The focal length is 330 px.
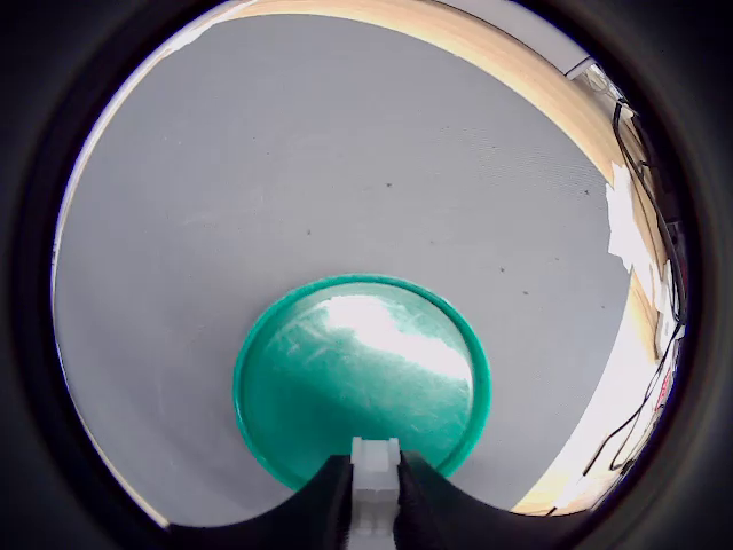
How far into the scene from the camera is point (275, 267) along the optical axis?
10.0 centimetres

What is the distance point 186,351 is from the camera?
3.77 inches

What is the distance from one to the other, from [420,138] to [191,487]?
0.189m

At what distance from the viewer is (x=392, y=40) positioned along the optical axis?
0.109 m

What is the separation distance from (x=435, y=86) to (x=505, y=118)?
0.034m

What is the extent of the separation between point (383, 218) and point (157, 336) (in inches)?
3.79

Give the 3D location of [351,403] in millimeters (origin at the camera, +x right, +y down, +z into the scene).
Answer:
(-6, 37, 96)

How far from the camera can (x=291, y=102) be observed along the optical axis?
0.103m

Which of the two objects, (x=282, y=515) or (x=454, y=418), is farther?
(x=454, y=418)

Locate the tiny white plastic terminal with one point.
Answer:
[375, 482]

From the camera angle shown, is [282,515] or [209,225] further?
[209,225]

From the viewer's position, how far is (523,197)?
0.354 ft

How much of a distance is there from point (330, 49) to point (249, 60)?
0.139 feet

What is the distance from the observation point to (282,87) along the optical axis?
0.339 ft

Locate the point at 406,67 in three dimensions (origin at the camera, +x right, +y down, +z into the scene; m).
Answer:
(0.016, -0.097, 0.108)

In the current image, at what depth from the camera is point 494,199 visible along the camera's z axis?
107 millimetres

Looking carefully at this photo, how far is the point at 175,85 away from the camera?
0.099m

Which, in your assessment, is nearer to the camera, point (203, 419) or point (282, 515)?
point (282, 515)
